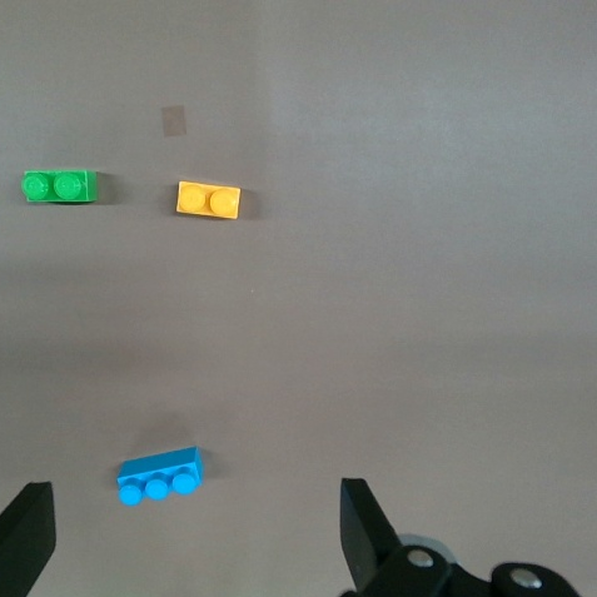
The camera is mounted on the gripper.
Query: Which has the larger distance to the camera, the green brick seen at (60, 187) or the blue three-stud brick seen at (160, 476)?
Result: That's the blue three-stud brick.
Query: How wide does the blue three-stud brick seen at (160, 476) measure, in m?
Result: Close to 0.055 m.
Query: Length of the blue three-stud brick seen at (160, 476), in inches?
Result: Best guess, 4.0 in.
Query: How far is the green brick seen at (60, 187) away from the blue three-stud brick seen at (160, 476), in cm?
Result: 33.9 cm or so.
